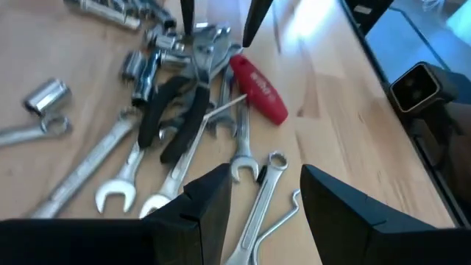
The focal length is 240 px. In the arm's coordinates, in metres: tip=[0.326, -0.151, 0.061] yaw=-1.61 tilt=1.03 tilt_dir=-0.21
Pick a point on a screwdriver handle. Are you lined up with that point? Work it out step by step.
Screwdriver handle: pixel (259, 88)
Where the gripper would land if it went straight down: (225, 222)
Gap right in the image ~ 0.021 m
Gap up in the image ~ 0.112 m
Image right, in the arm's axes = (cos(yaw), sin(yaw)) = (cos(-1.61), sin(-1.61)) = (-0.039, -0.999)
Image up, in the arm's axes = (-sin(yaw), cos(yaw)) = (0.999, -0.039)
Move = gap right * image right + gap up * image up = 0.021 * (-0.039, -0.999) + 0.112 * (0.999, -0.039) = (0.111, -0.025) m
Goal = tip + move = (0.326, -0.151) + (0.111, -0.025) = (0.437, -0.176) m
Length of the move = sqrt(0.111**2 + (-0.025)**2) = 0.114 m
Lined up (within 0.02 m)? 0.114 >= 0.02, so no
